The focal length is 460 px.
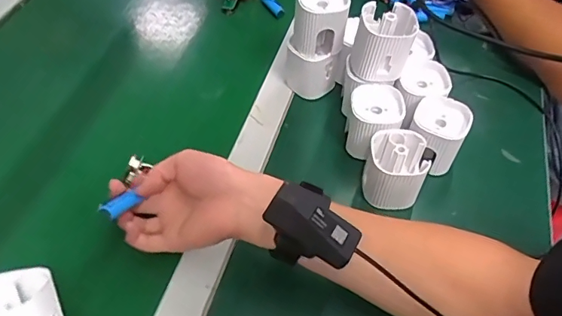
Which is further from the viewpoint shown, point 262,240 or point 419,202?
point 419,202

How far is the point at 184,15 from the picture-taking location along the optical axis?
2.263 ft

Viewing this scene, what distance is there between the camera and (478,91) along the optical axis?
1.894 feet

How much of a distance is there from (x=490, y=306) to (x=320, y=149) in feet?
0.764

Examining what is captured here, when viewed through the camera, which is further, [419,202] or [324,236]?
[419,202]

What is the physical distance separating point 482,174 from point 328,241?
256 mm

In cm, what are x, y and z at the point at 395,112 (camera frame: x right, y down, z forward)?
(12.0, -4.8, 48.1)

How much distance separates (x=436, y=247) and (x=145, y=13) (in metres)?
0.563

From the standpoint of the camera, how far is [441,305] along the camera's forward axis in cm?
34.7

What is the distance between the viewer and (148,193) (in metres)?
0.402

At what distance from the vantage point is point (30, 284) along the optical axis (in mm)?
339

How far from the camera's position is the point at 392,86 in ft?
1.637

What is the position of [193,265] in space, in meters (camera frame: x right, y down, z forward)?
(-0.081, 0.099, 0.424)

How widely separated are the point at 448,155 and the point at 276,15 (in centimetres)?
35.2

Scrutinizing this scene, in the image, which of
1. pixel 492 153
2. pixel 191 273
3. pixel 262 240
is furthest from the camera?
pixel 492 153

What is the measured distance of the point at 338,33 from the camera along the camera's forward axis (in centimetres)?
49.8

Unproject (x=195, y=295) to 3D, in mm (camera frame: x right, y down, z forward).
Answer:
(-77, 124, 414)

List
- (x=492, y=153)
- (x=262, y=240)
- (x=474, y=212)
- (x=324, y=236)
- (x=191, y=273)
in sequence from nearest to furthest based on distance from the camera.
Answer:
(x=324, y=236) → (x=262, y=240) → (x=191, y=273) → (x=474, y=212) → (x=492, y=153)

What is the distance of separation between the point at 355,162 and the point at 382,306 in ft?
0.602

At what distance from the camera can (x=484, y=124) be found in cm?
53.5

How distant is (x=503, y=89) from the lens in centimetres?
58.1

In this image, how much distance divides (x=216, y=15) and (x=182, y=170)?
0.380m

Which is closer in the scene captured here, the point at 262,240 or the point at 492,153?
the point at 262,240
